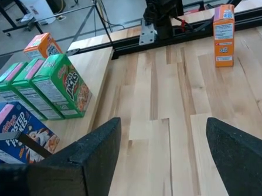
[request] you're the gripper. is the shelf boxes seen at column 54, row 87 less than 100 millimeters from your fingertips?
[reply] no
